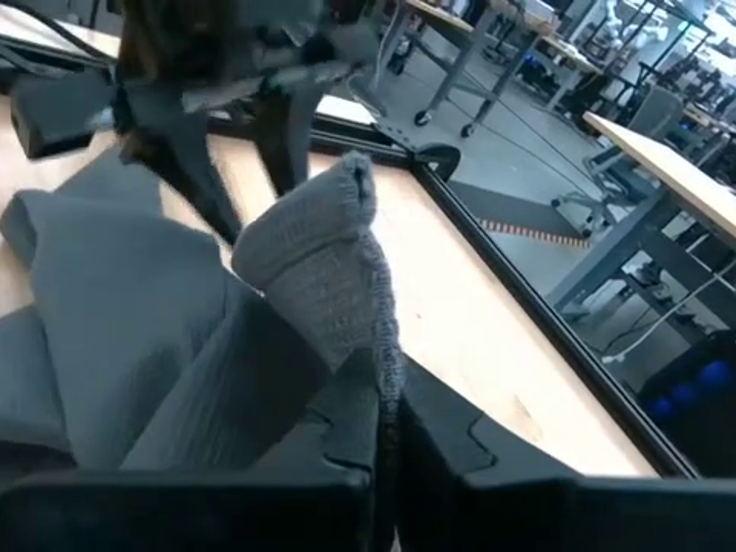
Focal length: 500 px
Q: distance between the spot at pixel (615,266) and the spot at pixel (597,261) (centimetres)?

About 11.6 centimetres.

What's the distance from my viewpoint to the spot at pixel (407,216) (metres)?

About 0.588 metres.

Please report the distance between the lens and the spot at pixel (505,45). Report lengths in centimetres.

About 409.2 centimetres.

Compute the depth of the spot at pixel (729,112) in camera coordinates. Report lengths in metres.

About 4.014 metres.

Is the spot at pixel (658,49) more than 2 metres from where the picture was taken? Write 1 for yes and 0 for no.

1

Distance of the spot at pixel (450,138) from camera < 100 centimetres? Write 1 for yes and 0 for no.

0

